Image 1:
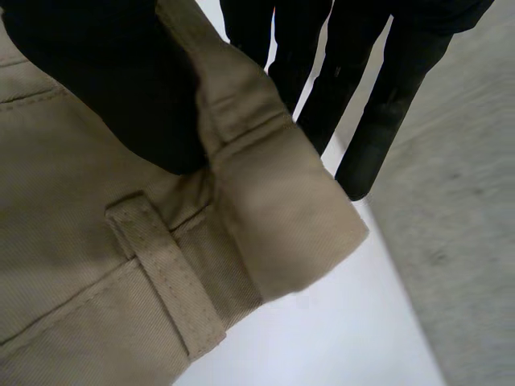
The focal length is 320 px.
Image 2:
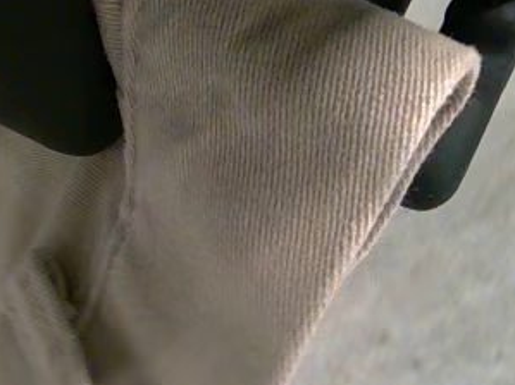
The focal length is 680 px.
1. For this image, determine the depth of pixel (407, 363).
65 centimeters
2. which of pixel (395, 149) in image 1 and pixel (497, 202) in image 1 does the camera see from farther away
pixel (395, 149) in image 1
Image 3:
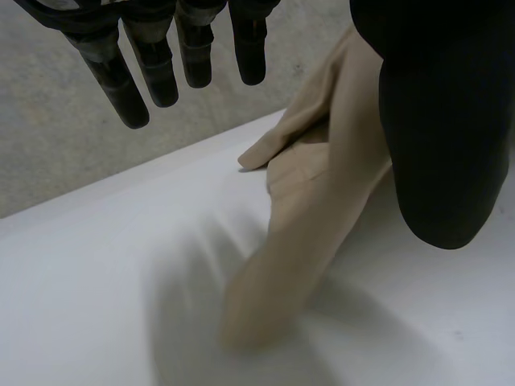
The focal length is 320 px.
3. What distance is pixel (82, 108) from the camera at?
56 centimeters
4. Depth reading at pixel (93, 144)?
59 centimeters
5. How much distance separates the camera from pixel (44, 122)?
54 centimeters
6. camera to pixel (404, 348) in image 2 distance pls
65 centimeters
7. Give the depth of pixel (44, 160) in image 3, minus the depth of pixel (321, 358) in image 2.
-13 centimeters
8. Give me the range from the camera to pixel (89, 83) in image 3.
55 centimeters
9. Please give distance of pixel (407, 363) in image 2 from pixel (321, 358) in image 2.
9 centimeters
